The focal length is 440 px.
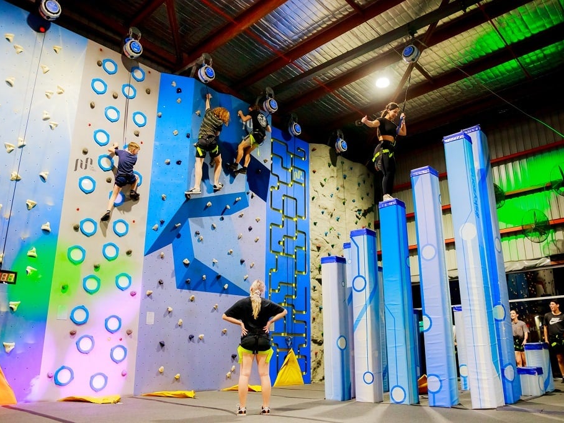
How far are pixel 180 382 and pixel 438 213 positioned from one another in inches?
196

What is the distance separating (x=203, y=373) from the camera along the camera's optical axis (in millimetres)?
7714

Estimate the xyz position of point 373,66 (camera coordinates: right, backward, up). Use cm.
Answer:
(196, -943, 313)

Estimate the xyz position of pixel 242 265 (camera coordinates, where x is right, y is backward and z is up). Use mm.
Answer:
(-791, -8821, -1072)

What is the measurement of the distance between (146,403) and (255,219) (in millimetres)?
4333

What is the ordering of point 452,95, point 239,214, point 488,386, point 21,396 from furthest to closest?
point 452,95 → point 239,214 → point 21,396 → point 488,386

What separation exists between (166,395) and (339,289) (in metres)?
3.11

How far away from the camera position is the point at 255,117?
357 inches

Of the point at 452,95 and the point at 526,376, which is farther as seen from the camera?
the point at 452,95

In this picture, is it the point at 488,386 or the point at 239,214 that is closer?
the point at 488,386

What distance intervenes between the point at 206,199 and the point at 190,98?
1.97m

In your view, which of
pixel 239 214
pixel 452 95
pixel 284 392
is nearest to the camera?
pixel 284 392

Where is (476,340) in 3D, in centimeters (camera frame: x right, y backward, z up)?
(224, -501, -148)

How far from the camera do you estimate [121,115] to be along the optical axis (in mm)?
7621

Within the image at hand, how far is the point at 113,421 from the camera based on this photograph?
166 inches

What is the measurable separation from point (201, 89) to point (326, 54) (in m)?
2.75

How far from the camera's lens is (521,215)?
409 inches

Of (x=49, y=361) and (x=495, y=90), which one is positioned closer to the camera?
(x=49, y=361)

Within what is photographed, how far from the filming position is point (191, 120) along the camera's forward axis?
332 inches

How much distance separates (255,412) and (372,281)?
233 centimetres

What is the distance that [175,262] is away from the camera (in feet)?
25.4

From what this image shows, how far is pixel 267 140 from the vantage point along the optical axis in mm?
9957

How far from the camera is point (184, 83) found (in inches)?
335
